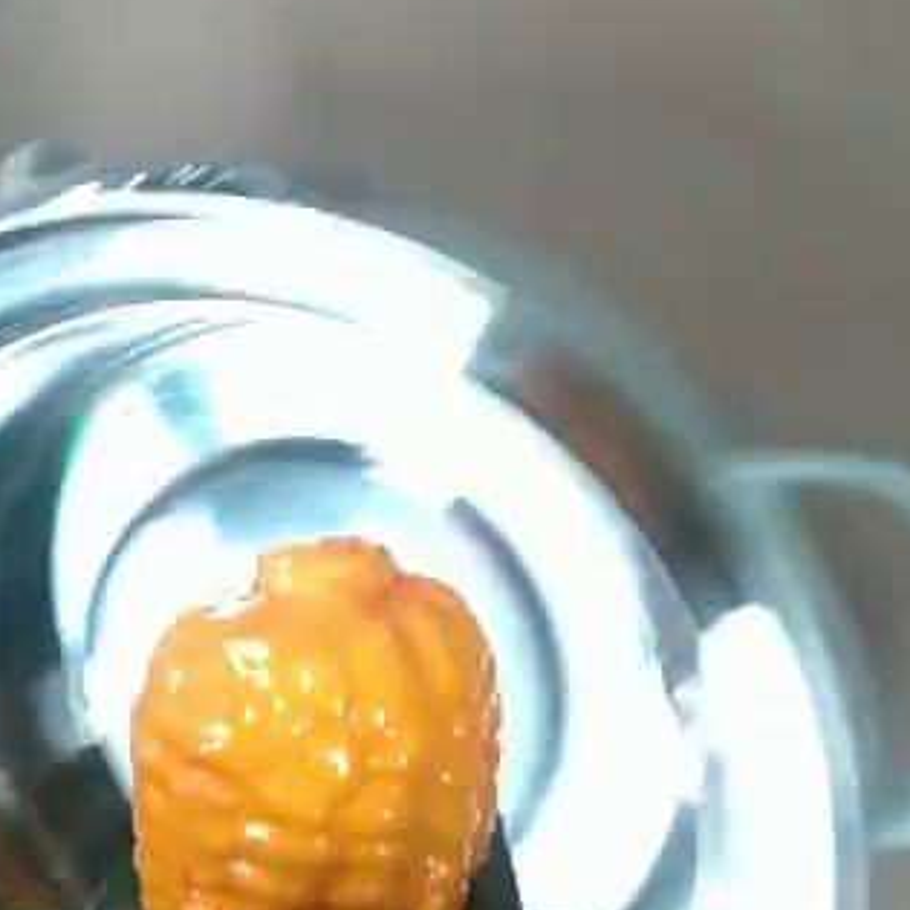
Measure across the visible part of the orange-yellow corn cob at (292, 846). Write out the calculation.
Real span ~ 3.9 cm
Edges: (134, 846), (489, 846)
Span in the image = 489 - 134 = 355 px
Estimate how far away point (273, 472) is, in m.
0.235
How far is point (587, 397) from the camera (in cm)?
16.0
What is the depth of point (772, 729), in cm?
17.4
